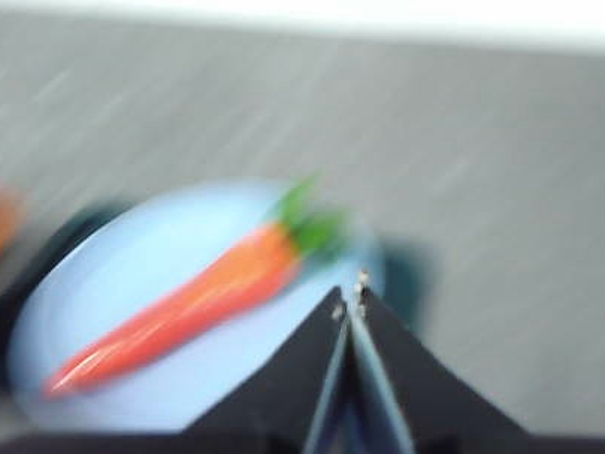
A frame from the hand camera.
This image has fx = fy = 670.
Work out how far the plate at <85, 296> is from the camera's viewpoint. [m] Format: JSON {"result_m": 0.436}
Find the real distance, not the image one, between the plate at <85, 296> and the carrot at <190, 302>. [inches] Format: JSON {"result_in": 3.1}
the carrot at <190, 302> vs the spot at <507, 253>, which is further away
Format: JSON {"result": "spot at <507, 253>"}
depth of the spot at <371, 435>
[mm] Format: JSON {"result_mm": 105}
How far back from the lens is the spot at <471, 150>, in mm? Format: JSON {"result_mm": 561}
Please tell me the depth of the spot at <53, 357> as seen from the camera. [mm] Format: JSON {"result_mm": 393}
